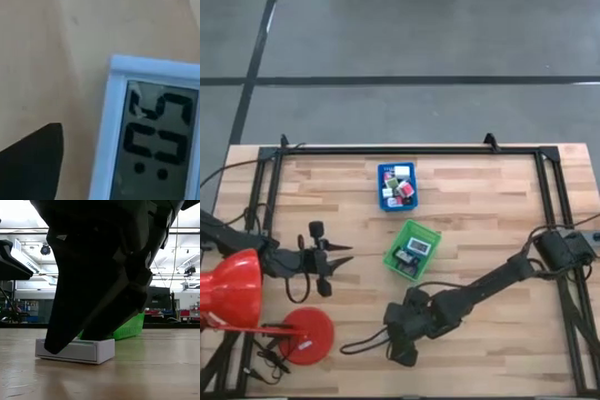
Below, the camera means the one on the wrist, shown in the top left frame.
the spot at (69, 68) depth from viewpoint = 12 centimetres
camera depth of the small white digital clock at (157, 162) = 10 centimetres
the spot at (140, 120) camera distance = 10 centimetres
distant one of the spot at (49, 37), the spot at (145, 179) = the spot at (49, 37)
the spot at (139, 87) distance to camera = 10 centimetres
viewer distance to the spot at (131, 90) = 10 centimetres
